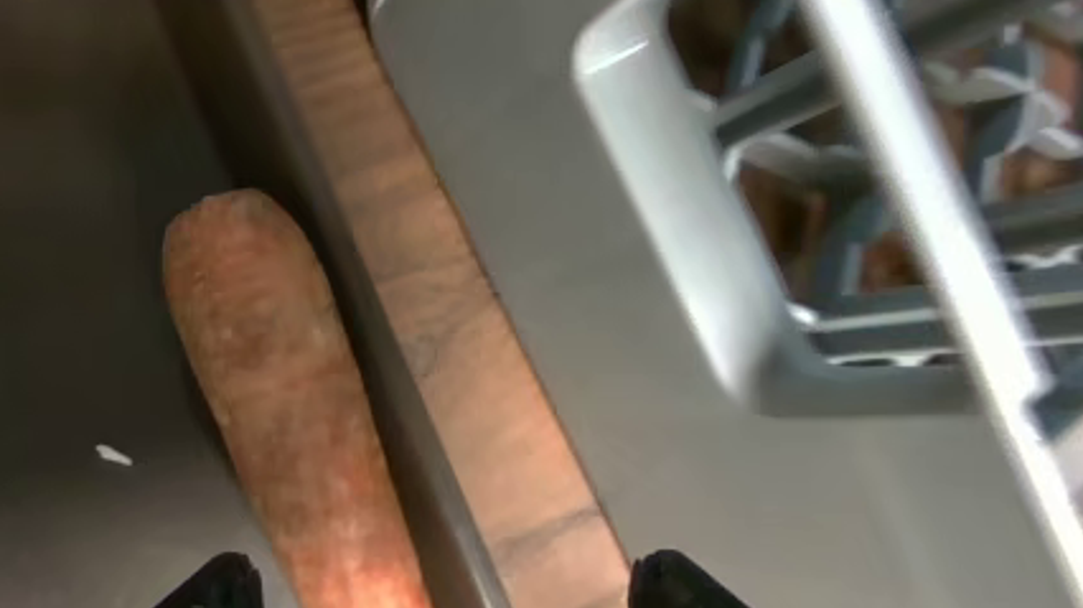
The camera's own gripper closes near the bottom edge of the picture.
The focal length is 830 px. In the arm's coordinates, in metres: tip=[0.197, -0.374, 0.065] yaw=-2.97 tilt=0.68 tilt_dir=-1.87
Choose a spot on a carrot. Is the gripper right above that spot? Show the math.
Carrot: at (245, 281)
Going straight down, the gripper lands at: (337, 540)
Gap right in the image: about -0.018 m
Gap up in the image: about 0.043 m
Image right, in the arm's axes = (cos(yaw), sin(yaw)) = (cos(-2.97), sin(-2.97)) = (-0.985, -0.171)
Image up, in the arm's axes = (-sin(yaw), cos(yaw)) = (0.171, -0.985)
Move = gap right * image right + gap up * image up = -0.018 * (-0.985, -0.171) + 0.043 * (0.171, -0.985) = (0.025, -0.039) m
Goal = tip + move = (0.197, -0.374) + (0.025, -0.039) = (0.222, -0.413) m
Length of the move = sqrt(0.025^2 + (-0.039)^2) = 0.046 m
Lined up (within 0.02 m)? 0.046 >= 0.02, so no
